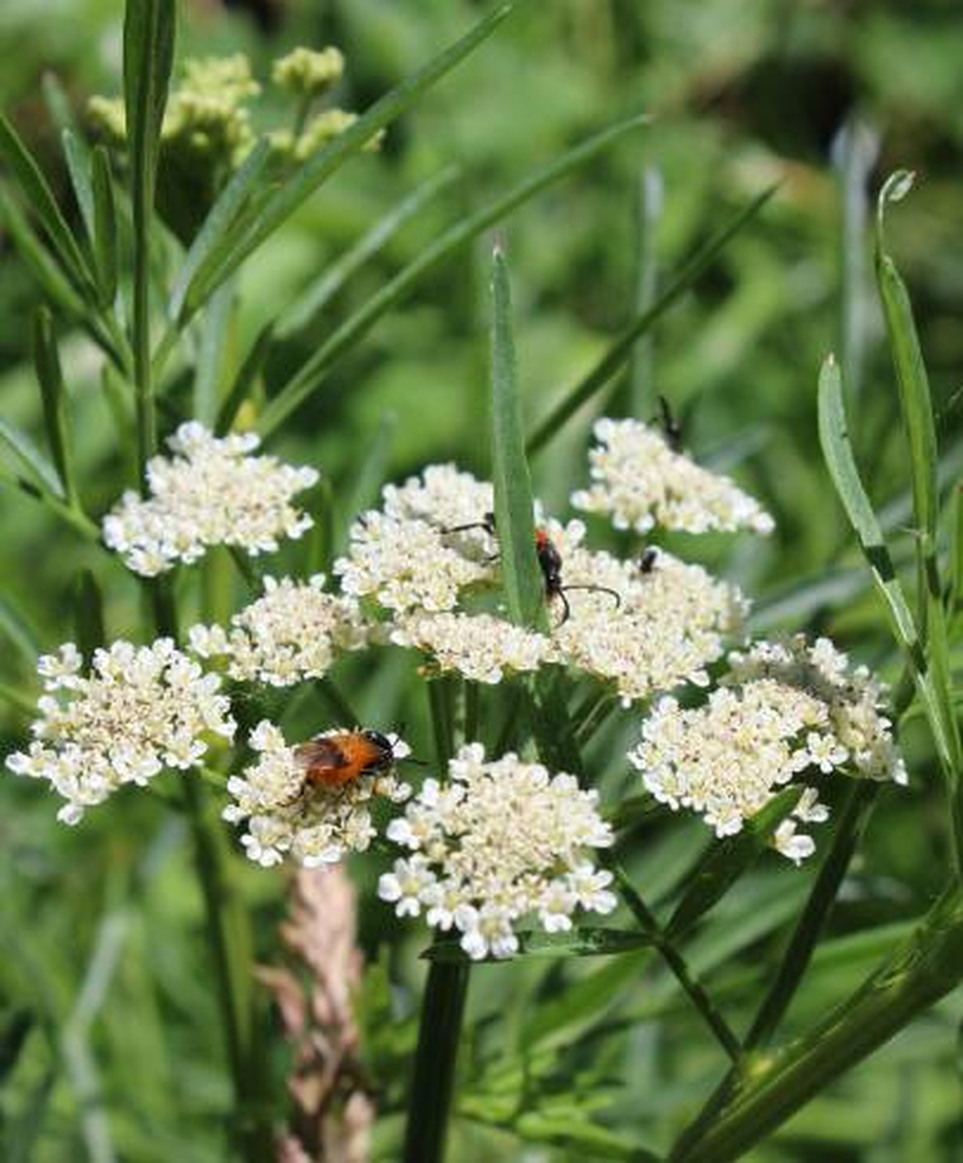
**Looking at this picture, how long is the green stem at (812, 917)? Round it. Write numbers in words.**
Two centimetres

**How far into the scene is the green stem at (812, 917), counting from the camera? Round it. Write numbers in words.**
Eighteen centimetres

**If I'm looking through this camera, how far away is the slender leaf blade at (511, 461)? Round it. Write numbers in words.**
Seventeen centimetres

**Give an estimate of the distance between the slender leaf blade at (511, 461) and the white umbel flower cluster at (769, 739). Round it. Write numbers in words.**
Three centimetres

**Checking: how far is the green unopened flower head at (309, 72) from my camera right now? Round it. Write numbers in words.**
Twenty-one centimetres

